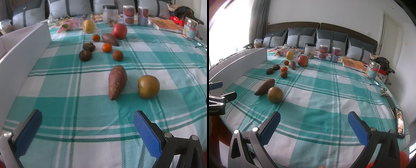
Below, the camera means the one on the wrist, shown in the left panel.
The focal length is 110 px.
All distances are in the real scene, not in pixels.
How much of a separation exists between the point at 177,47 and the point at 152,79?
0.340m

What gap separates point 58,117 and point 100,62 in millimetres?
190

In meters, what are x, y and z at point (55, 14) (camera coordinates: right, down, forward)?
(-0.558, -0.848, 1.076)

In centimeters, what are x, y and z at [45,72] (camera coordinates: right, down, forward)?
(-16.6, -3.2, 28.8)

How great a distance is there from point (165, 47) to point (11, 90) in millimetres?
534

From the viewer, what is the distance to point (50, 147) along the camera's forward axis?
15.2 cm

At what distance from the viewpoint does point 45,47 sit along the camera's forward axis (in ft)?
1.261

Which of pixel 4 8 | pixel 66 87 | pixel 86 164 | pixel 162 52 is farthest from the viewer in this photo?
pixel 4 8

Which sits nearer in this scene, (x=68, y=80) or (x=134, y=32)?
(x=68, y=80)

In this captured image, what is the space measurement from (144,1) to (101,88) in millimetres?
1469

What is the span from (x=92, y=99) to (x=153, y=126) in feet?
0.512

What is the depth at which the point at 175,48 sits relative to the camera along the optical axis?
1.279 ft

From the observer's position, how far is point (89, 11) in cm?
114.7

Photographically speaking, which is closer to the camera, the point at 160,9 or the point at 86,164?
the point at 86,164

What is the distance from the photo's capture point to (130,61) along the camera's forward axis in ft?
1.025

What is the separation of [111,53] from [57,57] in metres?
0.177

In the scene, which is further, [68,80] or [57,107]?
[68,80]

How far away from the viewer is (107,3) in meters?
1.080

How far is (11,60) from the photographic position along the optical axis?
19.9 cm

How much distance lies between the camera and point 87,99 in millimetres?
225

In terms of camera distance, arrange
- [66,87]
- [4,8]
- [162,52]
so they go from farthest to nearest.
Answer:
[4,8] > [162,52] > [66,87]

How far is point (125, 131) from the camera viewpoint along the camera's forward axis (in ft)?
0.579

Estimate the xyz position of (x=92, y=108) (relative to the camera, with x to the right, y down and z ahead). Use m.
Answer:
(-0.020, 0.048, 0.210)
